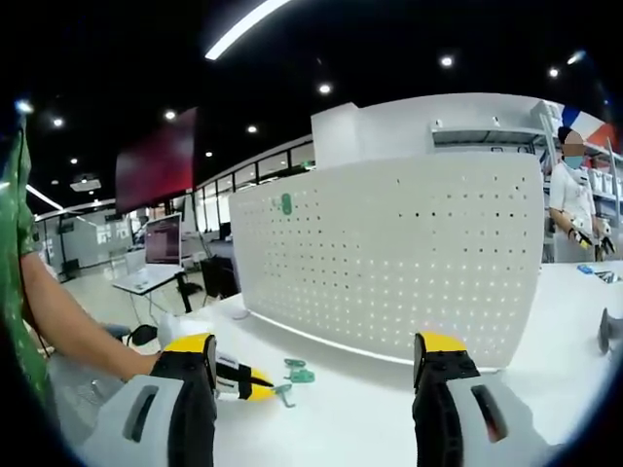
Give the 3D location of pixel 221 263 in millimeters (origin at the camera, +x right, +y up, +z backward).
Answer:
(-1236, -294, -2523)

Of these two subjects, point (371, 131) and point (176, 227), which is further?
point (371, 131)

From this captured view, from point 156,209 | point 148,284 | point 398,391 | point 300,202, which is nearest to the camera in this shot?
point 398,391

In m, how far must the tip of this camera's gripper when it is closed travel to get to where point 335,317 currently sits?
0.297

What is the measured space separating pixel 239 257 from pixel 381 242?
0.417 m

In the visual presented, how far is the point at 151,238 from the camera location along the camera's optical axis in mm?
800

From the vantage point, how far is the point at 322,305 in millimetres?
418

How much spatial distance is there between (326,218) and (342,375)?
0.297 metres

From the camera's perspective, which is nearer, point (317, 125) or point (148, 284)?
point (148, 284)

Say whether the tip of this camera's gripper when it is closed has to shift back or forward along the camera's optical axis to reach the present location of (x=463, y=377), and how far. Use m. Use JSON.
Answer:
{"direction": "back", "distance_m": 0.078}

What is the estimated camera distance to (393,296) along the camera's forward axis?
0.322 m

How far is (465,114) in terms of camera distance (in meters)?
1.719

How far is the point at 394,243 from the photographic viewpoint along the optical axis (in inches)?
12.10

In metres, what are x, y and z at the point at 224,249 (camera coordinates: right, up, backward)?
(-1.217, -0.116, -2.588)

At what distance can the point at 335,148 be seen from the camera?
2644 millimetres

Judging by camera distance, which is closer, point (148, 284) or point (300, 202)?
point (300, 202)

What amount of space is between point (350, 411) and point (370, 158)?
2.867 metres

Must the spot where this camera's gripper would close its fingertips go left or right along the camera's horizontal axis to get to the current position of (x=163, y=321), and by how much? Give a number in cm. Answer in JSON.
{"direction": "left", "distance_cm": 18.5}

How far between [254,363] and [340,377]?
0.598 ft

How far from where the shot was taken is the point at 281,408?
24.8 cm

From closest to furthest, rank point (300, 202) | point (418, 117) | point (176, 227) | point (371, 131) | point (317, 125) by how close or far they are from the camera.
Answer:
point (300, 202), point (176, 227), point (418, 117), point (371, 131), point (317, 125)

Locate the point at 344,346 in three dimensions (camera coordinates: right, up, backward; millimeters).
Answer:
(64, -231, -403)

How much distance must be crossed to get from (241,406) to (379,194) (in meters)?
0.420

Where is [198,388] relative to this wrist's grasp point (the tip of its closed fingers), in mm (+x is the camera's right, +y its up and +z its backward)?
(-56, -2, 73)

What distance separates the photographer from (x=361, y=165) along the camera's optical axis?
315 millimetres

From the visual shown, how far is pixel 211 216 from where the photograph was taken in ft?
17.453

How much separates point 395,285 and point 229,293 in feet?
8.477
